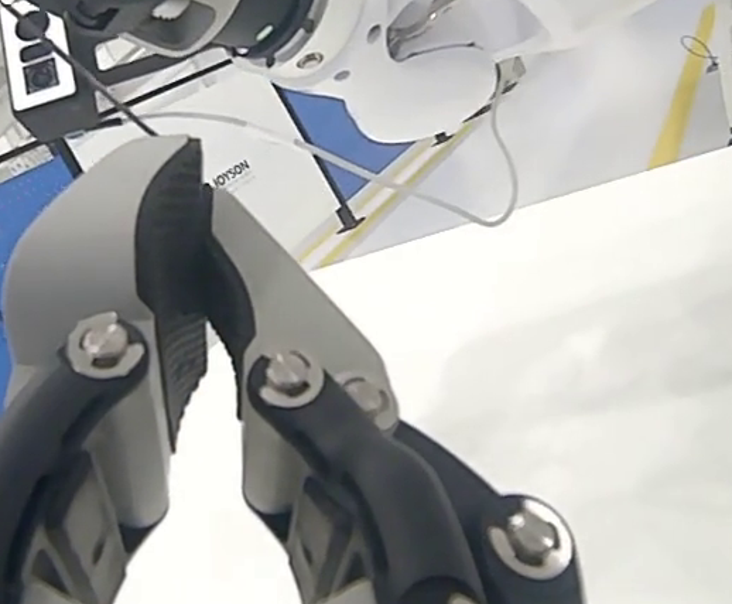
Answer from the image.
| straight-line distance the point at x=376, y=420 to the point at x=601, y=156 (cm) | 293.0 |
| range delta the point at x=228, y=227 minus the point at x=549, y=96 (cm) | -388.6 |
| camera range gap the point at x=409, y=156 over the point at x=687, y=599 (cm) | 402.4 |
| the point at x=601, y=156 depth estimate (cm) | 282.0 |
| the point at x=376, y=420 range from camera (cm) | 9.0 |
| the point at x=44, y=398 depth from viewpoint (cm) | 7.9 |
